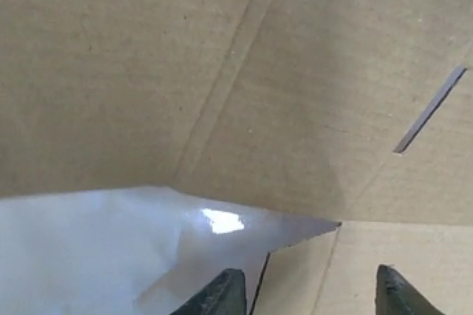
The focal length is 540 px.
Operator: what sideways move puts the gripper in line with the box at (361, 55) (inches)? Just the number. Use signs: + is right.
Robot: 0.5
